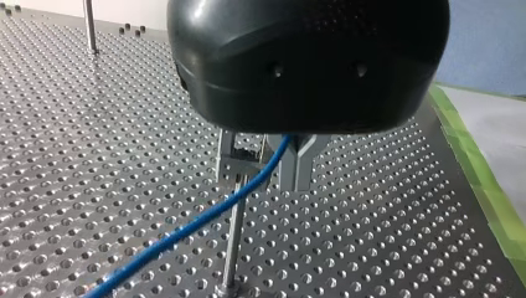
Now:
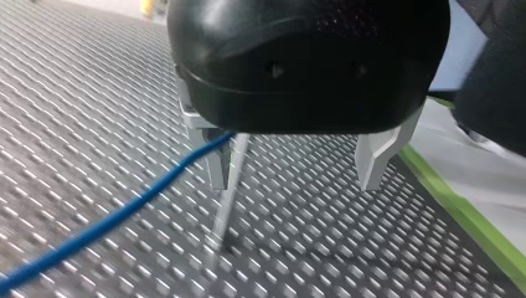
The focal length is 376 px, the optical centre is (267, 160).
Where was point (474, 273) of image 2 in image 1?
out of view
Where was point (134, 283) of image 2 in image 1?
out of view
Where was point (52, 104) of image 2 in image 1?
[121, 141]
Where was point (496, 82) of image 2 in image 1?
out of view
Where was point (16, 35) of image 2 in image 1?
[109, 70]
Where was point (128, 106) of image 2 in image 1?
[186, 139]
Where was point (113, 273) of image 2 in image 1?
out of view
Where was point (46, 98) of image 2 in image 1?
[118, 135]
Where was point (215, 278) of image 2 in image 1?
out of view
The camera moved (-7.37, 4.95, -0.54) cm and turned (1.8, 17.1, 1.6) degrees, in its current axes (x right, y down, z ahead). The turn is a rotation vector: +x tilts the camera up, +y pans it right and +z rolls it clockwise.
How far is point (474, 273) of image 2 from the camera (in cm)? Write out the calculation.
Same point in image 1: out of view, so can't triangulate
Depth ≈ 32.0 cm
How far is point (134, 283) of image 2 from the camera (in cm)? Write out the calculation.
Same point in image 1: out of view, so can't triangulate
Depth ≈ 21.7 cm
